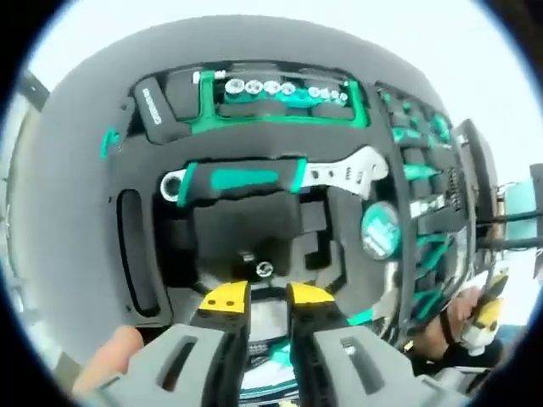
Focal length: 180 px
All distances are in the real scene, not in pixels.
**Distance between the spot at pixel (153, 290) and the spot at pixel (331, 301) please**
They're about 11.4 cm apart.

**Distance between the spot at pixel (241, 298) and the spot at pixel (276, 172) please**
They're about 9.3 cm apart.

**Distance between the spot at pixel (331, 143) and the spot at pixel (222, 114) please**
They're about 8.2 cm apart.

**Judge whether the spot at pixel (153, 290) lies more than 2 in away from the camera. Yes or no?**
Yes.

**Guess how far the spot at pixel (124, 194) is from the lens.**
I'd say 9.6 cm.

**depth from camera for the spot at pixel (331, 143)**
Close to 12.7 cm.

